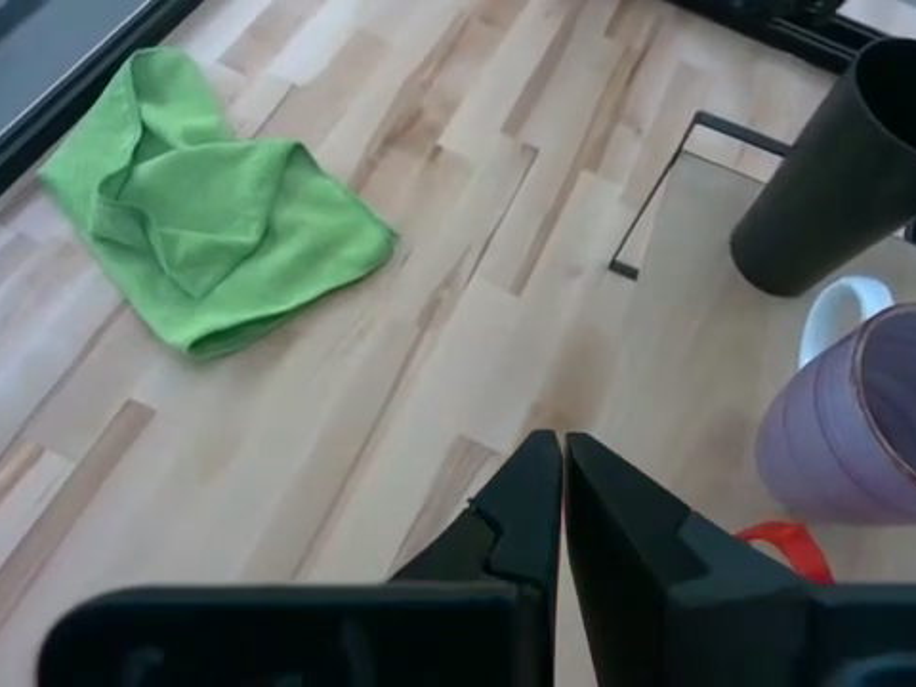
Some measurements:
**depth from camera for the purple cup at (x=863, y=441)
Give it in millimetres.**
237

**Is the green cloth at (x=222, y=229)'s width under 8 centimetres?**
no

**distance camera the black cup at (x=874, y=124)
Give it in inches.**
10.0

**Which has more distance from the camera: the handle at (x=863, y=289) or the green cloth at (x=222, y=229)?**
green cloth

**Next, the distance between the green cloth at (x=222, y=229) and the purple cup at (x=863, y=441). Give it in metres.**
0.453

